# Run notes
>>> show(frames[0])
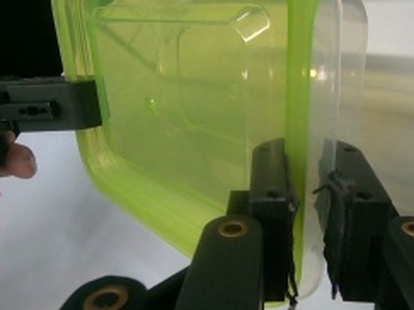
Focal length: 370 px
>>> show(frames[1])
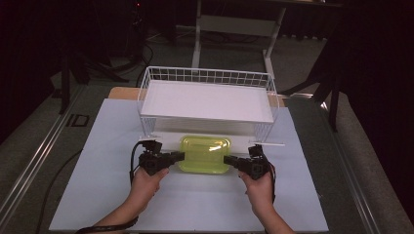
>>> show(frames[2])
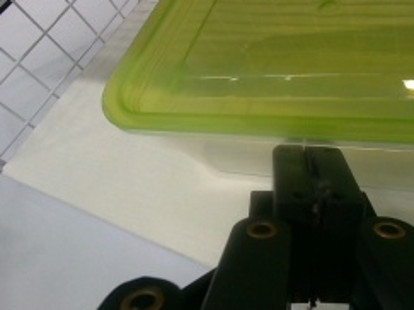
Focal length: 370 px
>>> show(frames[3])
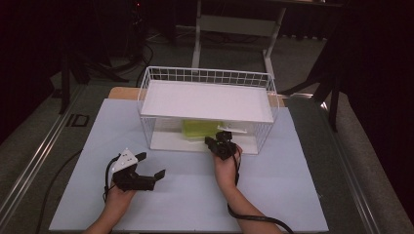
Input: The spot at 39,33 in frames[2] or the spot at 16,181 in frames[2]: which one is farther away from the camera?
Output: The spot at 39,33 in frames[2].
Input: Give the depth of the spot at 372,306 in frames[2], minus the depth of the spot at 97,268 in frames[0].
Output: -9.2 in.
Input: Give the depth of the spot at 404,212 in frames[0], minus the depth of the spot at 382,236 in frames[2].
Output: 4.0 in.
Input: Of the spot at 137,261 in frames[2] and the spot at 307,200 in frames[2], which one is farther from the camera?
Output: The spot at 137,261 in frames[2].
